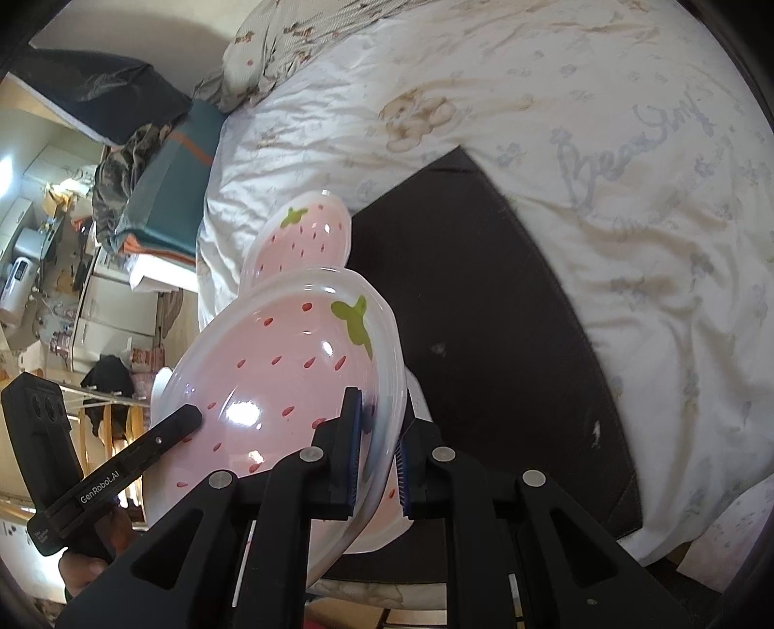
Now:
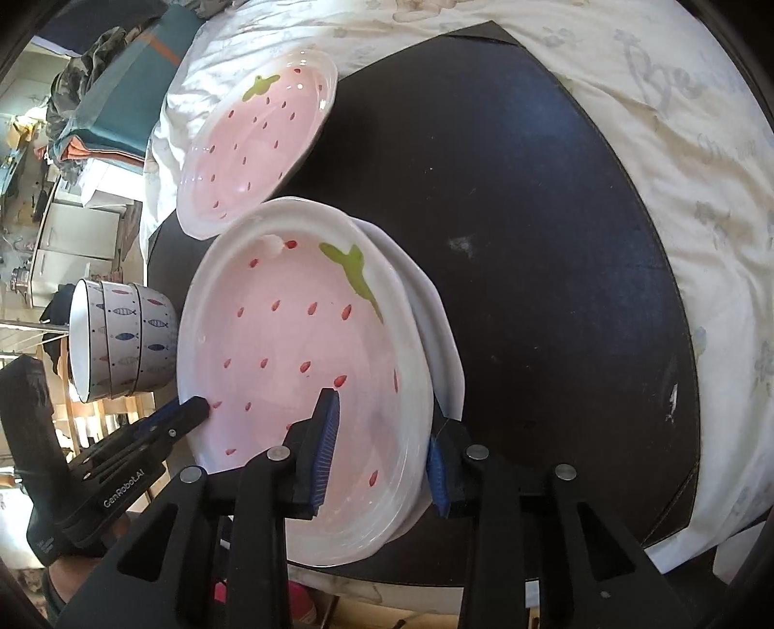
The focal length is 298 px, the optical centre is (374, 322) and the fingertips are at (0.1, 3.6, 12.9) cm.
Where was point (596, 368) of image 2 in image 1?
[533, 415]
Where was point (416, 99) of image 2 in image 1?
[406, 235]
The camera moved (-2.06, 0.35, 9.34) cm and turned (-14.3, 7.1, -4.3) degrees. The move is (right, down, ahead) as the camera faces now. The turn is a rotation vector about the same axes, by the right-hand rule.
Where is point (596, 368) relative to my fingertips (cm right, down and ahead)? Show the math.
Same point in image 1: (533, 415)
Lens distortion: too large to triangulate
Estimated depth ≈ 11.2 cm
Right of the camera ≈ 10.5 cm
Down from the camera ≈ 2.2 cm
From the fingertips = (right, down, depth) - fingertips = (10.5, 2.2, 11.2) - (0.1, 3.6, 12.9) = (10.4, -1.4, -1.7) cm
Between the fingers? no
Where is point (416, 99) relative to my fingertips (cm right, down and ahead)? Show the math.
Same point in image 1: (406, 235)
Lens distortion: too large to triangulate
Estimated depth ≈ 16.2 cm
Right of the camera ≈ 2.8 cm
Down from the camera ≈ -15.3 cm
From the fingertips = (right, down, depth) - fingertips = (2.8, -15.3, 16.2) - (0.1, 3.6, 12.9) = (2.7, -18.9, 3.3) cm
Between the fingers? no
